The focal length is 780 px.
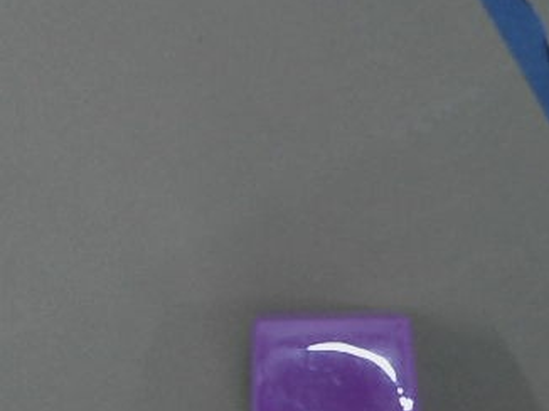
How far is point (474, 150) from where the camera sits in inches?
7.24

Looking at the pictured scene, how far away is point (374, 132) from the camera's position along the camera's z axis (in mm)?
183

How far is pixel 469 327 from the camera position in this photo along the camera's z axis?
0.182m

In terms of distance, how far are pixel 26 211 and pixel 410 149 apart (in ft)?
0.295

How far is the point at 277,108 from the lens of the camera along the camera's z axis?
7.21 inches

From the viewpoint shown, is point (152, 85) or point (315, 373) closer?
point (315, 373)

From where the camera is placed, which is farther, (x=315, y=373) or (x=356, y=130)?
(x=356, y=130)

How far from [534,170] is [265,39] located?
70 mm

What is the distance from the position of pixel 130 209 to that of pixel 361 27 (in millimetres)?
69

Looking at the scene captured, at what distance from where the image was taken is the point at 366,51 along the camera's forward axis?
0.604 ft

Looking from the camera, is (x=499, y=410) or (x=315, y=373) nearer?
(x=315, y=373)

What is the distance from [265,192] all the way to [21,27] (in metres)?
0.068

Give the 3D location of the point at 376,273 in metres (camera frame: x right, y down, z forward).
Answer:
(0.024, 0.016, 0.182)

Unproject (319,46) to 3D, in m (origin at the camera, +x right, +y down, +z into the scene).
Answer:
(0.010, -0.037, 0.184)

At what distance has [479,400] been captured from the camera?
0.593ft

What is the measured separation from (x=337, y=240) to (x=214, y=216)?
1.14 inches

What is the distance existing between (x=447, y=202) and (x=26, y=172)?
0.098 m

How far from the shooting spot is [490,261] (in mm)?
183

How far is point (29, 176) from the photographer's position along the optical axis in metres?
0.181

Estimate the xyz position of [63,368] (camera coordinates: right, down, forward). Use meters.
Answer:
(-0.048, 0.037, 0.179)

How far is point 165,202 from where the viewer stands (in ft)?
0.595
